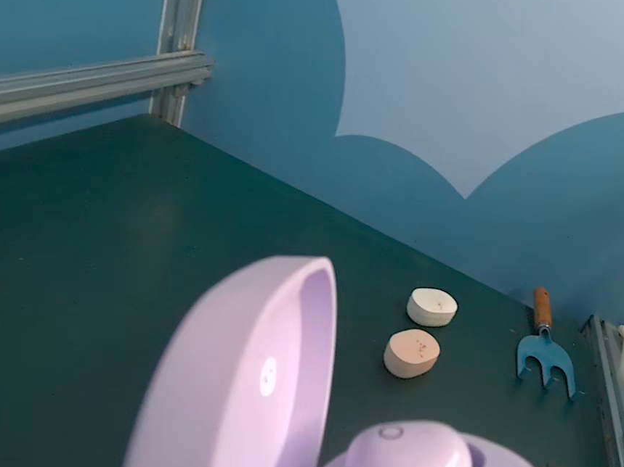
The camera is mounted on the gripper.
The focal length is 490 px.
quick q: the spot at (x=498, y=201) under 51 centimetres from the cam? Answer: No.
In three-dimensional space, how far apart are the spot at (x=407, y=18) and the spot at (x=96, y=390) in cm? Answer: 51.1
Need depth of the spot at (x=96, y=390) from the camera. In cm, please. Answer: 39.7
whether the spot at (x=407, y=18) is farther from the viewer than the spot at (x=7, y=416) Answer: Yes.
